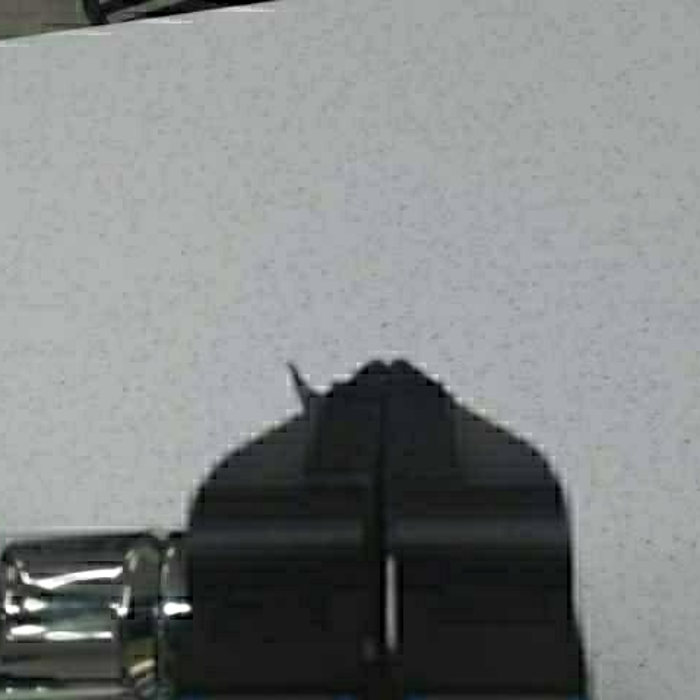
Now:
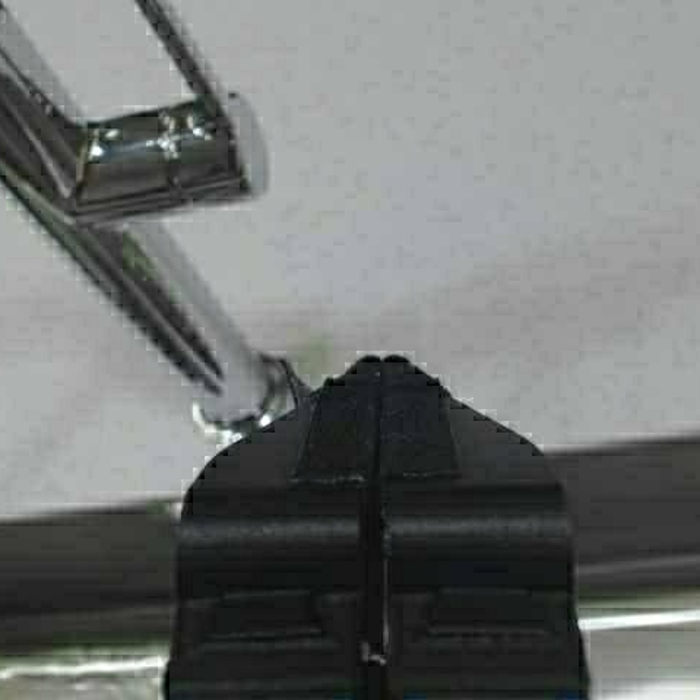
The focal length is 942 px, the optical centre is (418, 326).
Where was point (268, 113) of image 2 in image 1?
[317, 282]
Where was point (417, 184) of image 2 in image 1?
[506, 417]
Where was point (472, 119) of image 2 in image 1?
[583, 330]
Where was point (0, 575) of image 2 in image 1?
out of view
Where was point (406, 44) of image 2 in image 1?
[500, 209]
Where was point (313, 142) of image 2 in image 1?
[373, 333]
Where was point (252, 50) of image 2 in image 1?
[302, 188]
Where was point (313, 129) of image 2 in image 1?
[374, 314]
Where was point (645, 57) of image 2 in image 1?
out of view
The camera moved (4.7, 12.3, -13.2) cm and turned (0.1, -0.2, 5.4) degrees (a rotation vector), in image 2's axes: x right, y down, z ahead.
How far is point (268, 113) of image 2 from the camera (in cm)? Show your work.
Same point in image 1: (317, 282)
Lens distortion: small
Without the rotation = (317, 282) rotated by (-0.1, 0.2, -5.4) degrees = (317, 293)
Parallax in y = 293 − 113 = 180 px
Pixels from centre = 293 − 326 = -33 px
Depth = (focal length × move down − pixels from centre × move ahead) / parallax = (942 × 12.3 − (-33) × (-13.2)) / 180 = (11586.6 − 435.6) / 180 = 11151 / 180 = 62.0 cm
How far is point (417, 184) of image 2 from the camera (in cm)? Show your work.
Same point in image 1: (506, 417)
Lens distortion: small
Without the rotation = (506, 417) rotated by (-0.1, 0.2, -5.4) degrees = (518, 410)
Parallax in y = 410 − 184 = 226 px
Pixels from centre = 410 − 326 = 84 px
Depth = (focal length × move down − pixels from centre × move ahead) / parallax = (942 × 12.3 − 84 × (-13.2)) / 226 = (11586.6 − (-1108.8)) / 226 = 12695.4 / 226 = 56.2 cm
